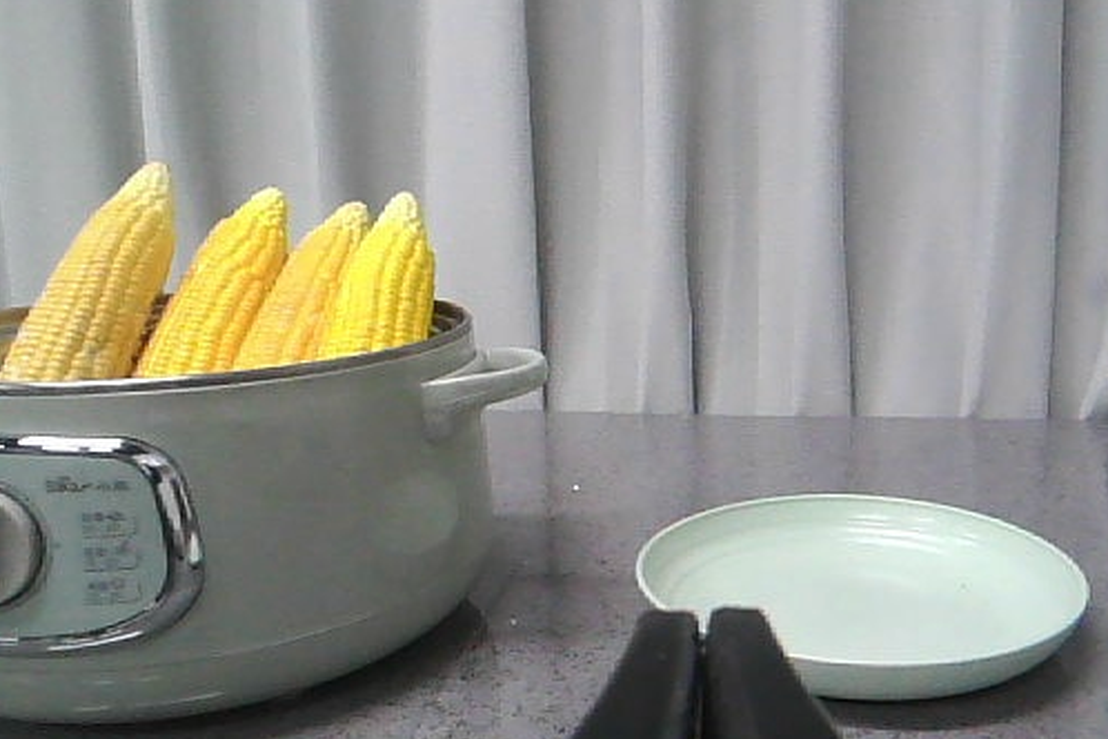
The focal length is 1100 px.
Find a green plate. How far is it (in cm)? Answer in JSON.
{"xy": [891, 595], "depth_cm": 50.8}
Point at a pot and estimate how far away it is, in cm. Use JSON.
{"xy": [219, 539], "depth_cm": 37.3}
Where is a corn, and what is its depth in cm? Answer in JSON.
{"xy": [85, 328], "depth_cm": 48.6}
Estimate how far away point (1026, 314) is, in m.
0.853
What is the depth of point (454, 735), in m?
0.402
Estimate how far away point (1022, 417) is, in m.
0.872
